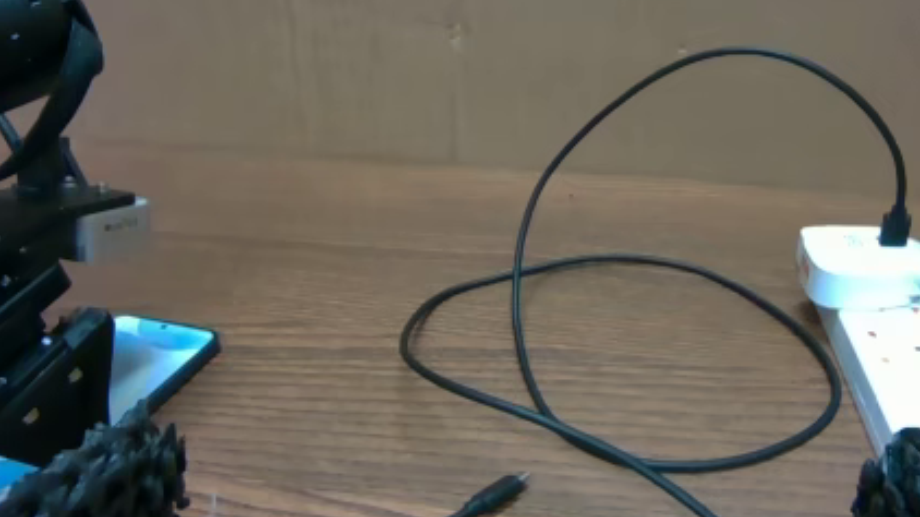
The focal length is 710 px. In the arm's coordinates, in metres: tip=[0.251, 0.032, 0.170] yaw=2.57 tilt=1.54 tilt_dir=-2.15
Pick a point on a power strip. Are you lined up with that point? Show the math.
Power strip: pixel (918, 380)
Spot straight below the gripper: below the image
Gap right in the image ≈ 0.186 m
Gap up in the image ≈ 0.199 m
Image right, in the arm's axes = (cos(yaw), sin(yaw)) = (cos(2.57), sin(2.57)) = (-0.841, 0.541)
Image up, in the arm's axes = (-sin(yaw), cos(yaw)) = (-0.541, -0.841)
Move = gap right · image right + gap up · image up = 0.186 · (-0.841, 0.541) + 0.199 · (-0.541, -0.841) = (-0.264, -0.067) m
New position = tip + move = (0.251, 0.032) + (-0.264, -0.067) = (-0.013, -0.035) m
Length of the move = √((-0.264)² + (-0.067)²) = 0.272 m
Lined up (within 0.02 m)? 0.272 ≥ 0.02, so no
